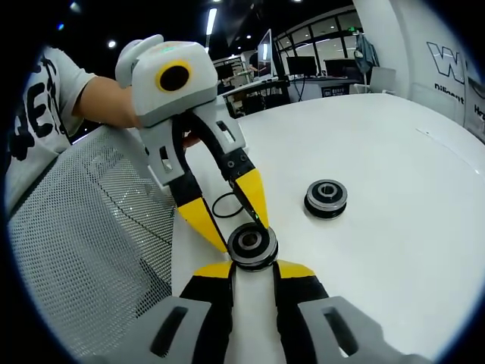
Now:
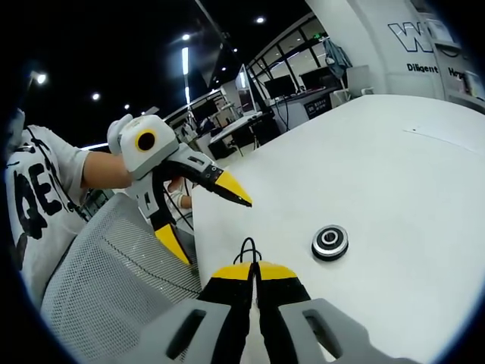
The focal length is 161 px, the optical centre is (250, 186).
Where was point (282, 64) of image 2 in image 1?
[309, 45]
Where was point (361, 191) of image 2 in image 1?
[365, 162]
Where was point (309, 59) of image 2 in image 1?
[338, 48]
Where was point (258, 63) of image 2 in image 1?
[286, 38]
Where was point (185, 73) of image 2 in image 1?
[208, 33]
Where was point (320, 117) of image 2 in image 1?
[336, 97]
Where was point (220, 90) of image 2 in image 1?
[239, 57]
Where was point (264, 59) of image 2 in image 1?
[292, 36]
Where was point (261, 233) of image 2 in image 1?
hidden
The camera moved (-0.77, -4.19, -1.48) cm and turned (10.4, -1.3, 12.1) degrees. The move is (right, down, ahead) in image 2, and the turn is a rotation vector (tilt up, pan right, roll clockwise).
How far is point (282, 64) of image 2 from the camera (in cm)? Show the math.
In image 1: (309, 45)
Lens distortion: too large to triangulate
Depth ~ 344.9 cm
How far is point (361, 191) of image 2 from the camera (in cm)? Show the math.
In image 1: (365, 162)
Lens distortion: too large to triangulate
Depth ~ 20.4 cm
